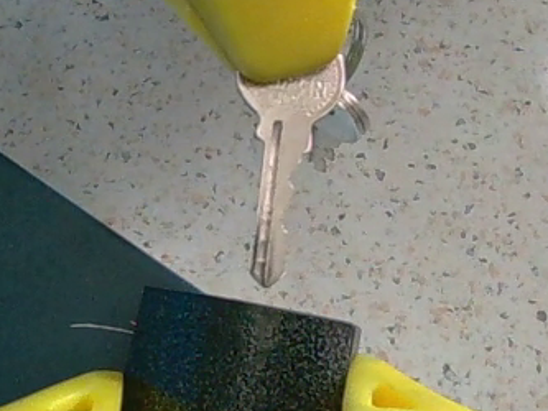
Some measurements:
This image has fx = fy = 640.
The distance between the lens and pixel (357, 277) is 9.0 in.
For pixel (369, 158) versus pixel (17, 375), the deeper object is pixel (369, 158).
The estimated depth of pixel (532, 112) from the camera is 9.5 in.
Pixel (331, 92) and pixel (185, 304) are 1.5 in apart.
